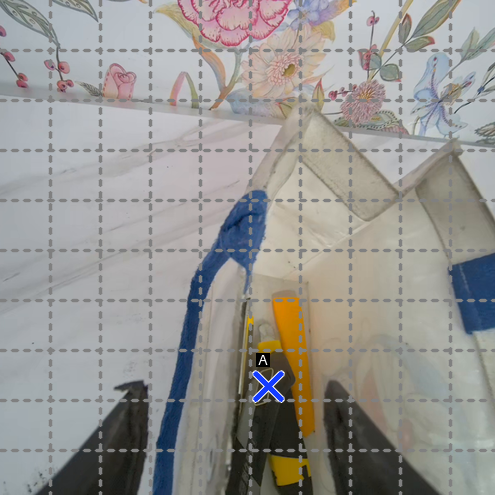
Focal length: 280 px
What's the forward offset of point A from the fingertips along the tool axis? Roughly 11.2 cm.
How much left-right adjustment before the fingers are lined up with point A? Probably 2.8 cm to the right.
